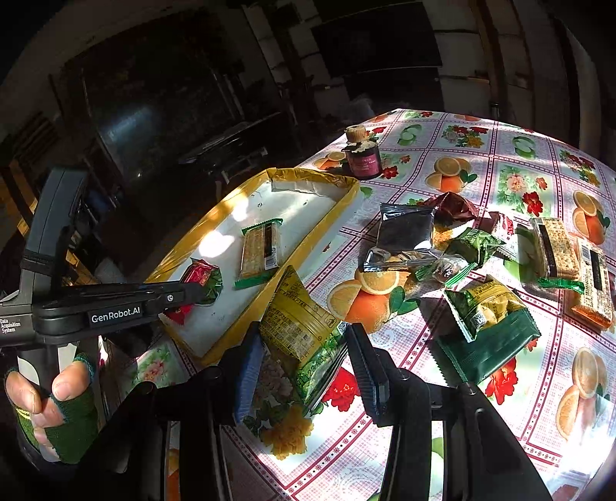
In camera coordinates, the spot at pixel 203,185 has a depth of 275.2 cm.
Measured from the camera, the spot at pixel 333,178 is 33.4 cm away.
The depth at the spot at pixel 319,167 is 45.3 cm.
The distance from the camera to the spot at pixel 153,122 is 207.5 cm.
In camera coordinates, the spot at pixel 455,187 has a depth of 28.3 cm.
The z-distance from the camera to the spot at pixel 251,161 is 181.8 cm.
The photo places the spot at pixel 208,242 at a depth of 35.5 cm.
